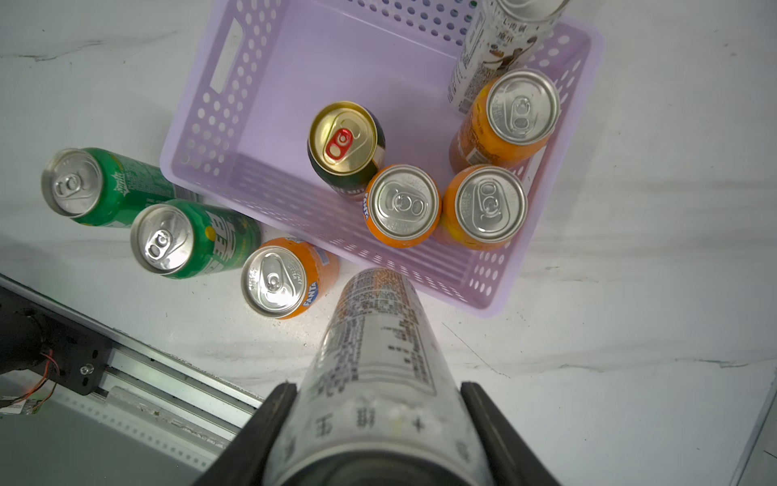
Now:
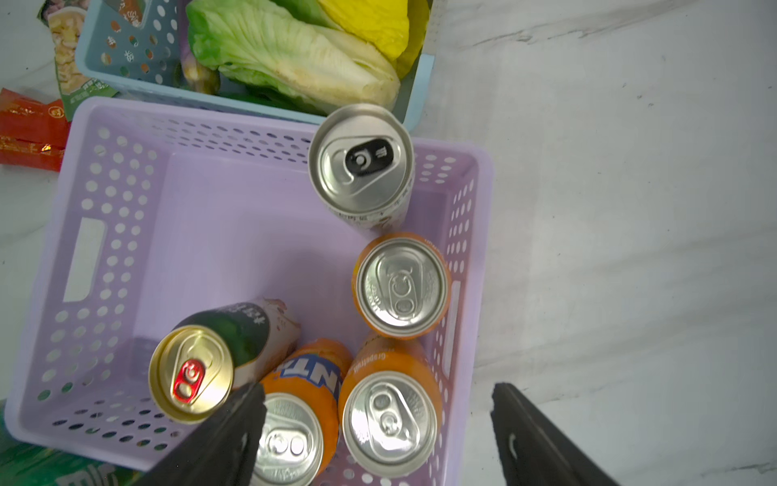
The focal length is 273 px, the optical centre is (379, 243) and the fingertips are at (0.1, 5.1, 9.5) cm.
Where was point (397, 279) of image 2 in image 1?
[520, 102]
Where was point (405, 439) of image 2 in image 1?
[498, 221]
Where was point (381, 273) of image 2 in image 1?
[508, 95]
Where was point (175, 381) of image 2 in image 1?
[328, 143]
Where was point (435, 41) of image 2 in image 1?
out of view
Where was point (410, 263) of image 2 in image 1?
[532, 93]
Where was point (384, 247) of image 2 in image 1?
[515, 75]
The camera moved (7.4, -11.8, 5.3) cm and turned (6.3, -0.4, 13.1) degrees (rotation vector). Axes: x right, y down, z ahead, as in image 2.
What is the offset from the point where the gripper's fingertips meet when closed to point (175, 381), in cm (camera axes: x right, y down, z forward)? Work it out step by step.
In image 1: (328, 143)
Lens distortion: small, but non-square pixels can throw off triangulation
Depth by eye ≈ 16.6 cm
Right of the camera ≈ -12.4 cm
Down from the camera ≈ 7.9 cm
From the fingertips = (right, down, depth) - fingertips = (-12.4, 7.9, 16.6) - (0.1, 5.1, 9.5) = (-12.5, 2.8, 7.1) cm
Would the fingertips close on that exact spot? no
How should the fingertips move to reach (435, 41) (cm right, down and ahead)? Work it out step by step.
In image 1: out of view, so can't triangulate
Depth by eye ≈ 20.7 cm
Right of the camera ≈ 4.3 cm
Down from the camera ≈ -14.3 cm
From the fingertips = (right, down, depth) - fingertips = (4.3, -14.3, 20.7) - (0.1, 5.1, 9.5) = (4.2, -19.4, 11.2) cm
Would the fingertips close on that exact spot? no
